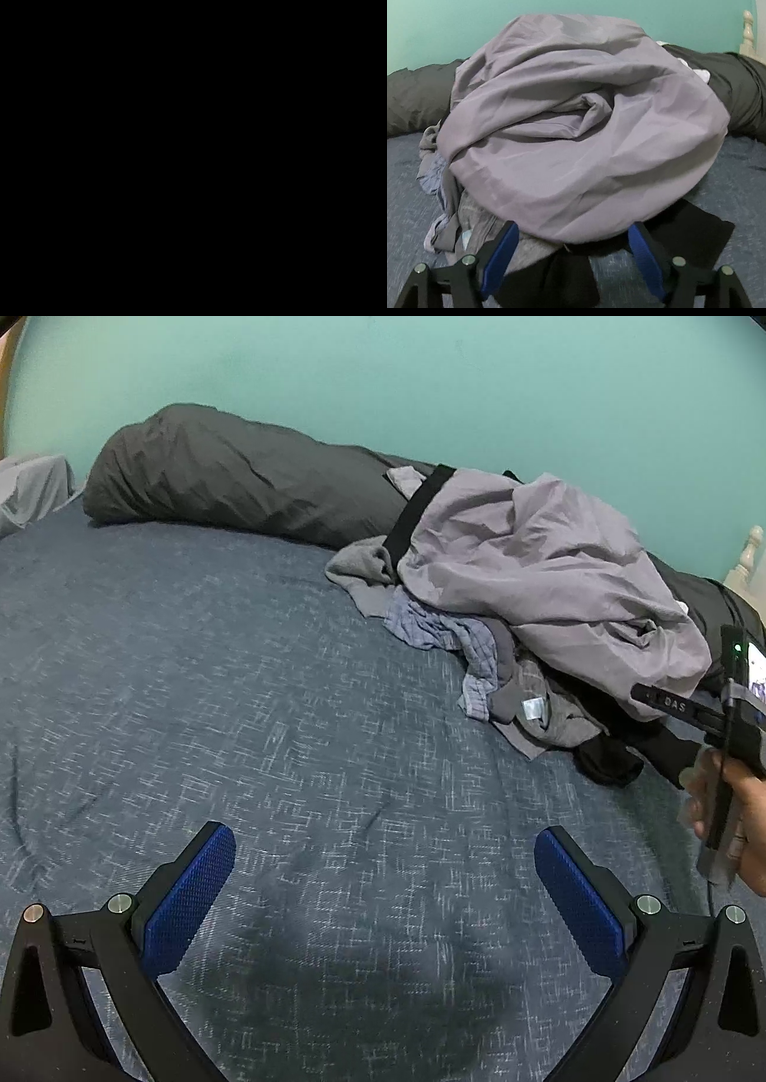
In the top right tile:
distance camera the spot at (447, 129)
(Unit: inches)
6.8
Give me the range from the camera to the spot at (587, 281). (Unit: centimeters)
14.5
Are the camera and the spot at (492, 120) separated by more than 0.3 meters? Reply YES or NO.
NO
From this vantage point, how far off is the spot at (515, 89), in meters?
0.170
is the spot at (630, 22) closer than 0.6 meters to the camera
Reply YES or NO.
YES
